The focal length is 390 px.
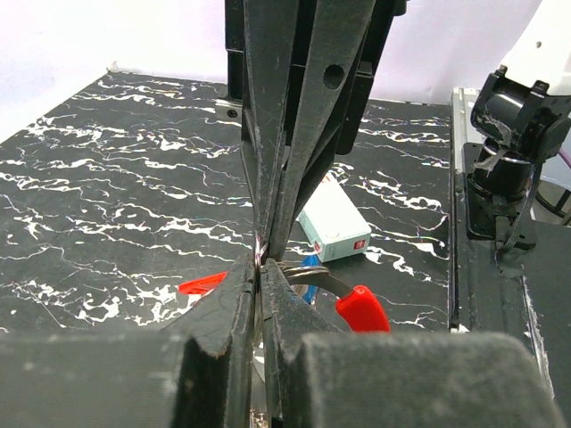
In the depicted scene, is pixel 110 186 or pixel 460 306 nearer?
pixel 460 306

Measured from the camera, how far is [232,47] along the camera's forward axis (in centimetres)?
17.4

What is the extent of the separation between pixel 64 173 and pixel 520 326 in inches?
23.52

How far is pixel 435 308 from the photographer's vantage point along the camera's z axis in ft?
1.243

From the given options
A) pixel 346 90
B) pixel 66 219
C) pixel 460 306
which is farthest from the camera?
pixel 66 219

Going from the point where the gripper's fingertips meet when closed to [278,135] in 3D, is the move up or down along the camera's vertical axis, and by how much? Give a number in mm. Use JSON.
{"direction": "up", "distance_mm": 50}

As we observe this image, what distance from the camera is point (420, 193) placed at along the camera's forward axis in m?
0.509

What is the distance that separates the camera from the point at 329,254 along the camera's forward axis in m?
0.413

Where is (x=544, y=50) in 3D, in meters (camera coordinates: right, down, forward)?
(0.246, -0.156, 0.379)

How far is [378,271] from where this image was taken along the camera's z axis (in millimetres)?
413

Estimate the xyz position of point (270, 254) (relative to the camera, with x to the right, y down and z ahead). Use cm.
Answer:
(-0.6, 1.7, 15.9)

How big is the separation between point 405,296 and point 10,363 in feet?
1.288

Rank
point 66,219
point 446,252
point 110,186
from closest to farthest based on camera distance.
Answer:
point 446,252, point 66,219, point 110,186

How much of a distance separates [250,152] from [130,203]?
348mm

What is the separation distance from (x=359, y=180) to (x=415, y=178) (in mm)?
75

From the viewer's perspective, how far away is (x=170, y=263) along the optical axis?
0.421 m

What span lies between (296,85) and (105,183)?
45.6cm

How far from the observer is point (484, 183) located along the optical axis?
48.4cm

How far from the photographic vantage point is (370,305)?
0.168 meters

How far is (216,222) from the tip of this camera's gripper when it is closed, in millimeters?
329

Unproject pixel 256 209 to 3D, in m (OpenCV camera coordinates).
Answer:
(-0.012, -0.002, 0.159)

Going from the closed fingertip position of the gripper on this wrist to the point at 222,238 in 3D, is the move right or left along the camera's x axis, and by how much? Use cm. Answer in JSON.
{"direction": "left", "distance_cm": 6.3}

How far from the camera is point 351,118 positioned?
0.199 meters

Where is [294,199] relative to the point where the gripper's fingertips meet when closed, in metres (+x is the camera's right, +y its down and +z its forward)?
(0.015, -0.025, 0.010)

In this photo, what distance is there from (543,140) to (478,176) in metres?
0.093

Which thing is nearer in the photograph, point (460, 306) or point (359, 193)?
point (460, 306)
